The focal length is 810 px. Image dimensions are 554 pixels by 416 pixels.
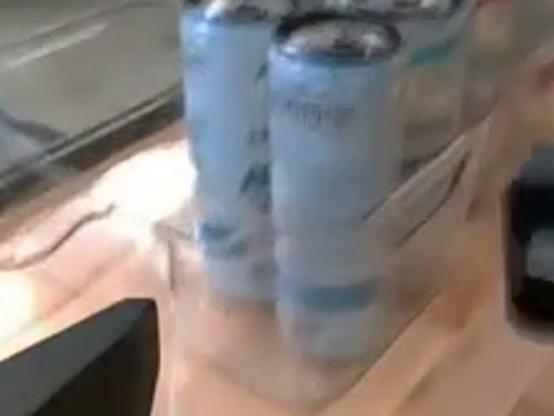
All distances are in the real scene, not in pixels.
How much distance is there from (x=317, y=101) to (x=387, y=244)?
8.2 centimetres

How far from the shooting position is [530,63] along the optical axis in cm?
47.6

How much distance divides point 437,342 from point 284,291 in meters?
0.084

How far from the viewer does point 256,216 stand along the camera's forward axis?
1.273 ft

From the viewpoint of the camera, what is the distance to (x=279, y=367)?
1.278ft

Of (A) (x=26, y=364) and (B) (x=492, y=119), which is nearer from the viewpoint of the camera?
(A) (x=26, y=364)

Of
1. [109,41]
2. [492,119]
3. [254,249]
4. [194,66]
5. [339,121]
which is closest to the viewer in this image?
[339,121]

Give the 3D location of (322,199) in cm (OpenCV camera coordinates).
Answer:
(1.9, -0.4, 33.6)

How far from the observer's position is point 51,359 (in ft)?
0.283

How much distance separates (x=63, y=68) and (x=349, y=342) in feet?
8.384

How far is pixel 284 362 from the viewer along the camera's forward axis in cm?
39.1

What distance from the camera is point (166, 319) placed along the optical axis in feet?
1.386

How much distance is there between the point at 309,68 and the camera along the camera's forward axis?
30.7cm

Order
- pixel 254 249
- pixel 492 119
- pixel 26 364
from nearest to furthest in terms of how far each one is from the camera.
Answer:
pixel 26 364
pixel 254 249
pixel 492 119

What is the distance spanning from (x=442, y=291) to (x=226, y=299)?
115 mm

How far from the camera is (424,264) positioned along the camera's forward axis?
40.8 centimetres

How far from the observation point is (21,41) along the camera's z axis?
2.984m

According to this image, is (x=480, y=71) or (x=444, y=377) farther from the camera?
(x=480, y=71)

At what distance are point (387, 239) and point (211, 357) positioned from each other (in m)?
0.107

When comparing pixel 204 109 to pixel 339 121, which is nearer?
pixel 339 121

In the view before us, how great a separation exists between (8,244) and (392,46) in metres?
0.272

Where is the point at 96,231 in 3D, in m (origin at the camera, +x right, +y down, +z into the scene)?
(-0.106, 0.014, 0.490)

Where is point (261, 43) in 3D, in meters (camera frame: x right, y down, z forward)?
(-0.006, -0.069, 0.341)
